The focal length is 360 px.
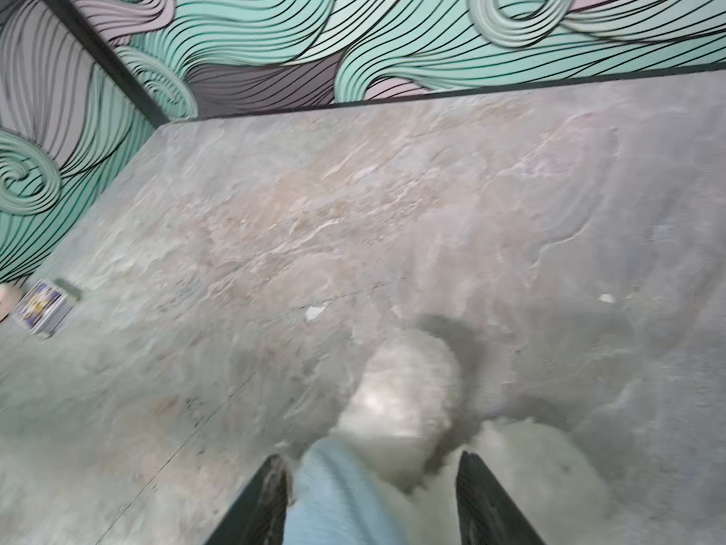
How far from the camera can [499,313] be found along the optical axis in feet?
0.937

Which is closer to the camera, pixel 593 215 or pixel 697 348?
pixel 697 348

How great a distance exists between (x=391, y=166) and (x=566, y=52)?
0.237 meters

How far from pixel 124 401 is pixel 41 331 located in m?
0.213

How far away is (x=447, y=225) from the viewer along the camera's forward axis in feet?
1.150

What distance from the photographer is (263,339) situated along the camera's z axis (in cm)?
35.7

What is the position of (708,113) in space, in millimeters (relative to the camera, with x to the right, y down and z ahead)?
(312, -135, 315)

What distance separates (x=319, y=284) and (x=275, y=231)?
0.111 metres

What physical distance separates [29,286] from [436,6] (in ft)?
2.365

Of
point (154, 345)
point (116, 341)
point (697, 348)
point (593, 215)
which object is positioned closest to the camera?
point (697, 348)

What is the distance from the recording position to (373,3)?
454 millimetres

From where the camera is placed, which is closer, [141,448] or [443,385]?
[443,385]

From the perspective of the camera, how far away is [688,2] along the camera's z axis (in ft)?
1.120

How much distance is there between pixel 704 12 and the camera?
0.342 metres

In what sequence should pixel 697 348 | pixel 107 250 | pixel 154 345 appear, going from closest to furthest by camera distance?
pixel 697 348 < pixel 154 345 < pixel 107 250

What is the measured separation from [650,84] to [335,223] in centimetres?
35.0

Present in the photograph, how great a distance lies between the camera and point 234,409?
0.327 meters

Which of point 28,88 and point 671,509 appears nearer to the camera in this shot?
point 671,509

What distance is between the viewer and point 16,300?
55.5 centimetres

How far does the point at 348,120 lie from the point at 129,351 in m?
0.394

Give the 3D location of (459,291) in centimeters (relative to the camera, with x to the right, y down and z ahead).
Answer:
(8.4, 1.5, 30.9)

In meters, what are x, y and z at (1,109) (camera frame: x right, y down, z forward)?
(-0.585, -0.246, 0.588)

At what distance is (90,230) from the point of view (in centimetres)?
61.5
